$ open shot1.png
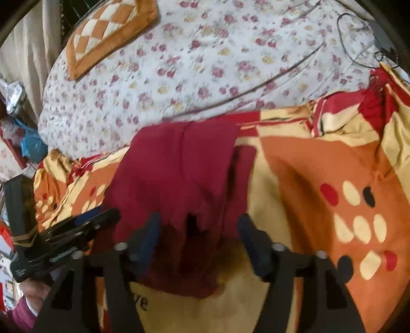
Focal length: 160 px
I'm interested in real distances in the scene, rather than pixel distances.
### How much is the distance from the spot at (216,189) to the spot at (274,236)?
roughly 82 mm

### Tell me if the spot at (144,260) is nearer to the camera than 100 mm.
yep

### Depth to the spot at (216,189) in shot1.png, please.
roughly 172 mm

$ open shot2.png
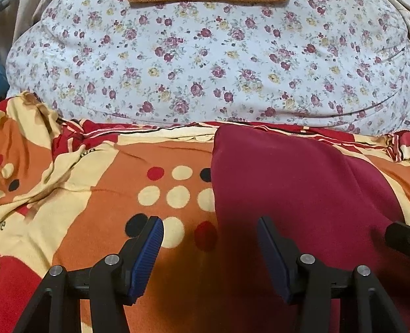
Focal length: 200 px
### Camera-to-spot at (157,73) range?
roughly 398 mm

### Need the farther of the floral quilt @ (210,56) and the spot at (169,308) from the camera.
the floral quilt @ (210,56)

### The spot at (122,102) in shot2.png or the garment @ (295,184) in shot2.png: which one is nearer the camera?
the garment @ (295,184) in shot2.png

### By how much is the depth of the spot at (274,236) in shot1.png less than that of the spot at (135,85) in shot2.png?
264 mm

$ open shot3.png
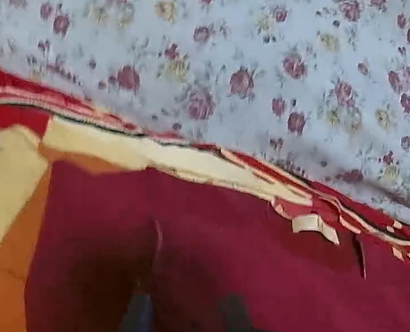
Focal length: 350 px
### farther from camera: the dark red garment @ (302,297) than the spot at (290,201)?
nope

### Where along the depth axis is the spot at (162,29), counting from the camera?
roughly 326 mm

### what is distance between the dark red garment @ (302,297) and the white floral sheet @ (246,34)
roughly 256 mm

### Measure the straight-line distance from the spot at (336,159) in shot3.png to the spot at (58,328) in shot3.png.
roughly 315 mm

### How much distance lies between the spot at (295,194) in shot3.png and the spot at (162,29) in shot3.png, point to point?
roughly 212 mm

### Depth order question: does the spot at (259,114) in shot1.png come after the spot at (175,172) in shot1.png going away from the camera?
yep

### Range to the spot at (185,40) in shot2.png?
roughly 389 mm

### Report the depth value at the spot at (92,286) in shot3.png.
roughly 155 mm

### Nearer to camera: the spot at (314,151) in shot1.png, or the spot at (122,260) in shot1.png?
the spot at (122,260) in shot1.png

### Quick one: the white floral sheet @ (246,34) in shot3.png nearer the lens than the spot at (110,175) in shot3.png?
nope

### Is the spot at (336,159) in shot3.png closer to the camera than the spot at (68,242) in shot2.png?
nope

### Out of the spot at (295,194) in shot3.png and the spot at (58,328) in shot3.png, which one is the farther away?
the spot at (295,194) in shot3.png

